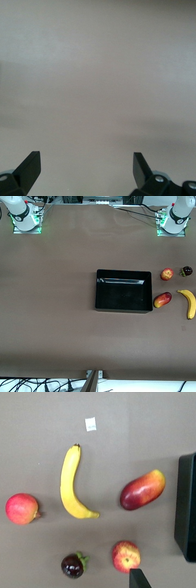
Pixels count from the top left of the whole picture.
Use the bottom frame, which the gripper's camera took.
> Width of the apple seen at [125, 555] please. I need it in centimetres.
Approximately 7 cm.
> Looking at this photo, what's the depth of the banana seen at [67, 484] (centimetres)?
Somewhere near 55 cm.
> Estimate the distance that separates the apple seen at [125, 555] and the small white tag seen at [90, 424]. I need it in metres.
~0.33 m
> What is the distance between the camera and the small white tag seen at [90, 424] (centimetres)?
Depth: 55 cm.
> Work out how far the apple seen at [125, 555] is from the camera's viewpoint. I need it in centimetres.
Around 54 cm.
